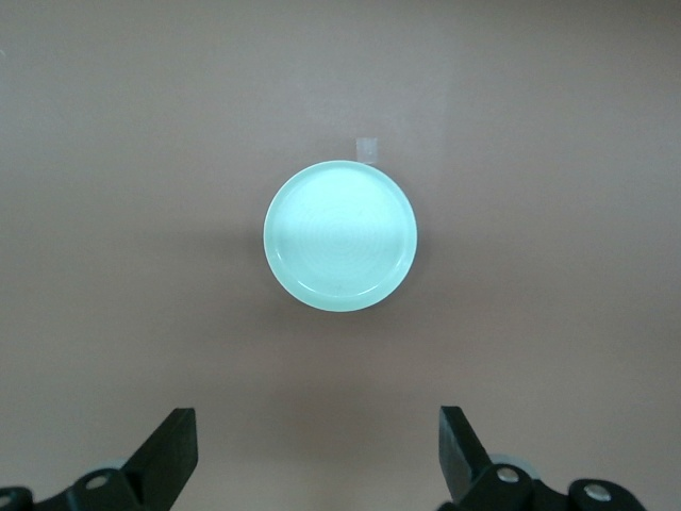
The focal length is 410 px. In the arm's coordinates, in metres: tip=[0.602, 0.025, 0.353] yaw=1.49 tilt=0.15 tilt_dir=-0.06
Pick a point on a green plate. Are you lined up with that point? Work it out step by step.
Green plate: at (341, 236)
Going straight down, the gripper lands at: (334, 241)
Gap right in the image ~ 0.009 m
Gap up in the image ~ 0.006 m
Image right, in the arm's axes = (cos(yaw), sin(yaw)) = (cos(1.49), sin(1.49)) = (0.081, 0.997)
Image up, in the arm's axes = (-sin(yaw), cos(yaw)) = (-0.997, 0.081)
Move = gap right * image right + gap up * image up = 0.009 * (0.081, 0.997) + 0.006 * (-0.997, 0.081) = (-0.005, 0.009) m
New position = tip + move = (0.602, 0.025) + (-0.005, 0.009) = (0.597, 0.034) m
Distance to move = sqrt((-0.005)**2 + 0.009**2) = 0.010 m
Lined up (within 0.02 m)? 0.010 < 0.02, so yes
